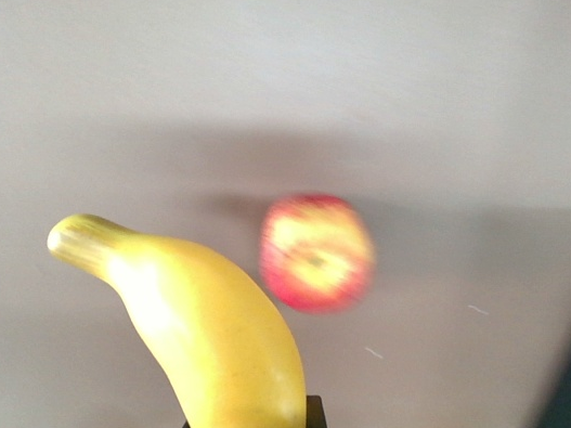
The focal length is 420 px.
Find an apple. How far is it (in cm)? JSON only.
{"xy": [318, 248], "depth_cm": 24.8}
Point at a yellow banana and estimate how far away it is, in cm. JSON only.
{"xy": [221, 342], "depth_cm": 11.6}
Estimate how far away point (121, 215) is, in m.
0.298
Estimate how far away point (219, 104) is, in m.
0.271
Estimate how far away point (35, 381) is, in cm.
35.1
